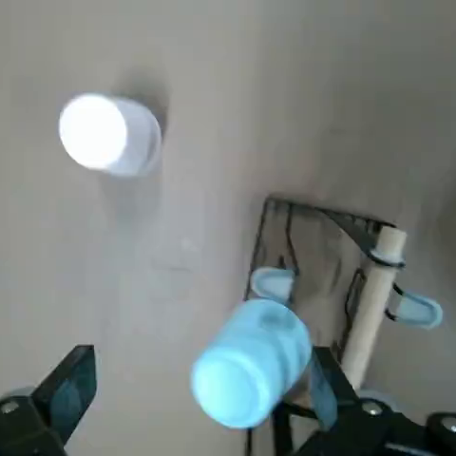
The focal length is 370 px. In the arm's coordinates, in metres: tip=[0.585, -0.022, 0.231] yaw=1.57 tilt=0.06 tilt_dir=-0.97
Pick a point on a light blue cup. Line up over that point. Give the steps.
Light blue cup: at (257, 355)
Where the gripper would land: (231, 246)
Error right in the picture ≈ 0.022 m
Error up in the picture ≈ -0.015 m
Picture right, in the arm's axes = (cos(yaw), sin(yaw)) = (cos(1.57), sin(1.57)) = (0.001, 1.000)
Picture up, in the arm's axes = (-sin(yaw), cos(yaw)) = (-1.000, 0.001)
Move = error right * picture right + error up * picture up = 0.022 * (0.001, 1.000) + (-0.015) * (-1.000, 0.001) = (0.015, 0.022) m
Goal = tip + move = (0.585, -0.022) + (0.015, 0.022) = (0.600, 0.000) m
Length of the move = sqrt(0.015^2 + 0.022^2) = 0.027 m
Already lined up (within 0.02 m)? 0.027 >= 0.02, so no
